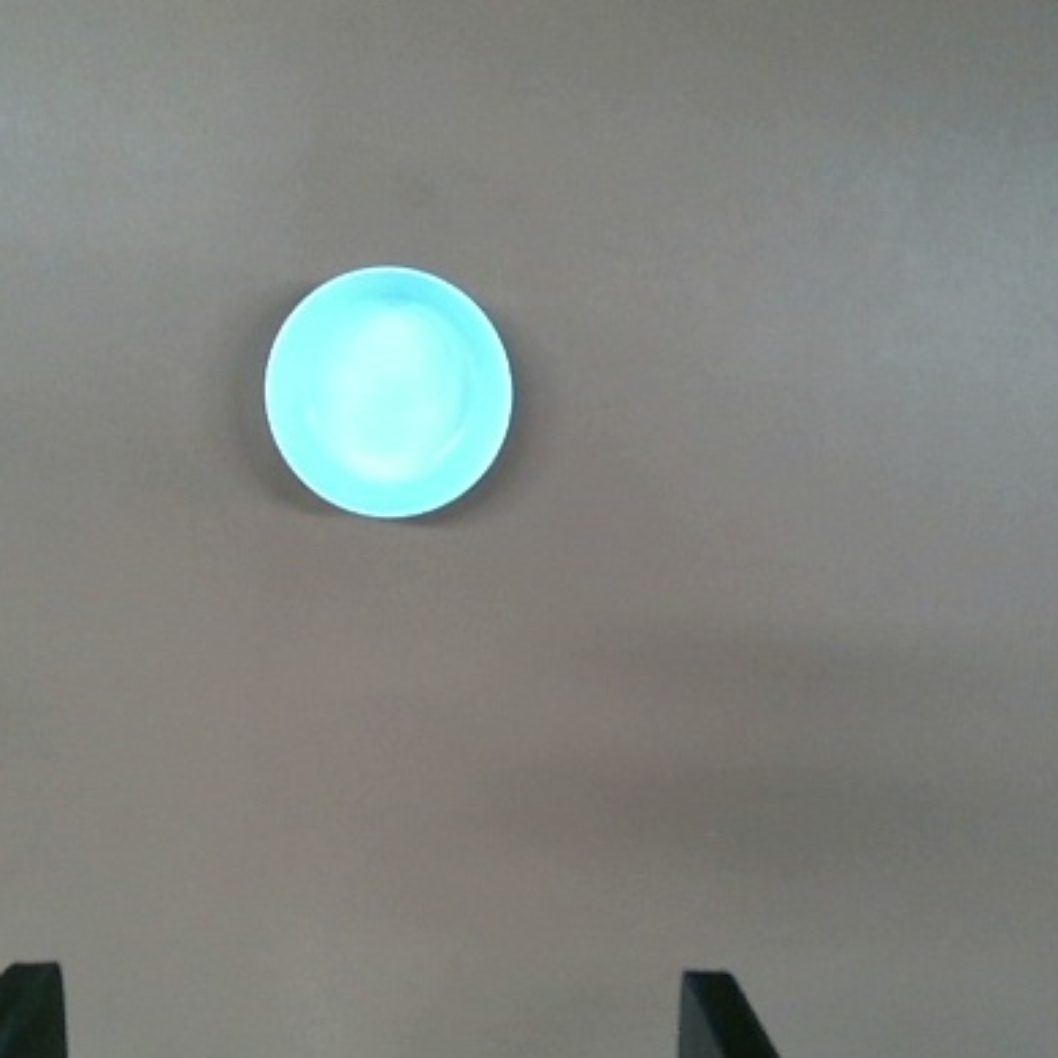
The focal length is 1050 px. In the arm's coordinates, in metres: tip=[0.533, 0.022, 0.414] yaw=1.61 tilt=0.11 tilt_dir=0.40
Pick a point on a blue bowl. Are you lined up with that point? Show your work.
Blue bowl: pixel (385, 380)
Going straight down, the gripper lands at: (393, 558)
Error right in the picture ≈ -0.002 m
Error up in the picture ≈ 0.095 m
Picture right, in the arm's axes = (cos(yaw), sin(yaw)) = (cos(1.61), sin(1.61)) = (-0.039, 0.999)
Picture up, in the arm's axes = (-sin(yaw), cos(yaw)) = (-0.999, -0.039)
Move = error right × picture right + error up × picture up = -0.002 × (-0.039, 0.999) + 0.095 × (-0.999, -0.039) = (-0.095, -0.006) m
Target = tip + move = (0.533, 0.022) + (-0.095, -0.006) = (0.438, 0.016) m
Distance to move = √((-0.095)² + (-0.006)²) = 0.095 m
Lined up (within 0.02 m)? 0.095 ≥ 0.02, so no
